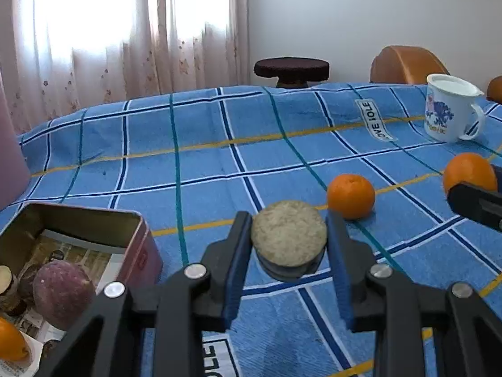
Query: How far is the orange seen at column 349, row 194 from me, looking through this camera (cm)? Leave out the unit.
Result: 24.0
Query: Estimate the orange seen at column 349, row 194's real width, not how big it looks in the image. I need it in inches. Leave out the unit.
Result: 1.8
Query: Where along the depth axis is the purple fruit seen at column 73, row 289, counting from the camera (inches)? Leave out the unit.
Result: 4.5
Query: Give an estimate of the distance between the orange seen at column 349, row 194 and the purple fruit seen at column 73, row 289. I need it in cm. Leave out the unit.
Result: 23.3
